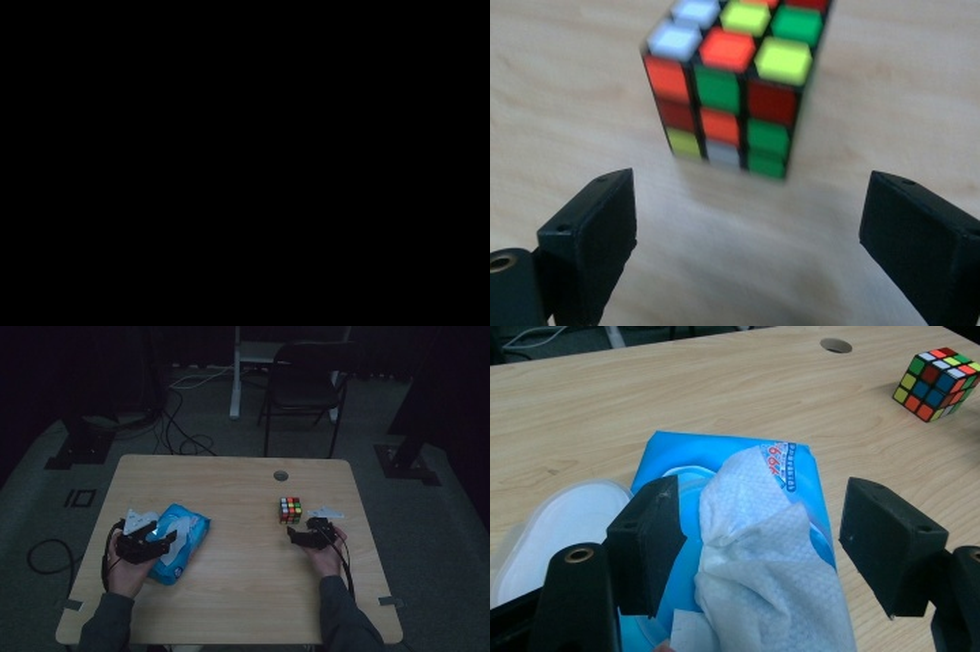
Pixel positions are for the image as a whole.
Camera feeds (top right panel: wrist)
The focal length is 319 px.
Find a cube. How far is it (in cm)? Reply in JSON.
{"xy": [729, 94], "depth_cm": 10.7}
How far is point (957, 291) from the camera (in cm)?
6.8
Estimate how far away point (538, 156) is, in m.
0.157
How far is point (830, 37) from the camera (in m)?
0.190
